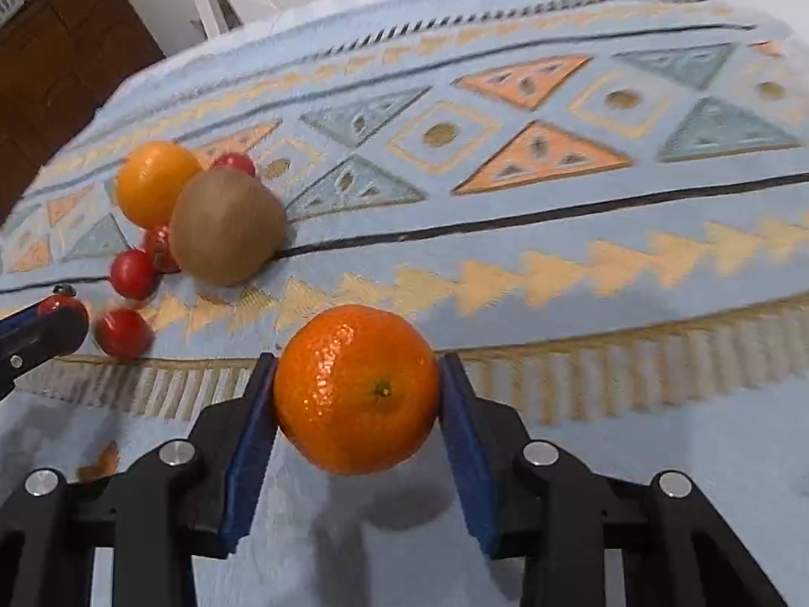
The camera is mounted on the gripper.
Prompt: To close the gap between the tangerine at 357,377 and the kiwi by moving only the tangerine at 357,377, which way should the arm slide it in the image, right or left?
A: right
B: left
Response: B

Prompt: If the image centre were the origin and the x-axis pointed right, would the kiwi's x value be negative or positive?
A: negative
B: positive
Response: A

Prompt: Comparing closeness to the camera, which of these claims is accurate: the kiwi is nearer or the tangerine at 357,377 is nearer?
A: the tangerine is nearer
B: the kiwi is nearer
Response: A

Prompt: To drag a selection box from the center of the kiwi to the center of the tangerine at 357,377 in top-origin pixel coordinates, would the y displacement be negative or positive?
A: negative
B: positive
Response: B

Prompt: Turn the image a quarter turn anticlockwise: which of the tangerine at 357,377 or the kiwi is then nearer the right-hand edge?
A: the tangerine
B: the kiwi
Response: A

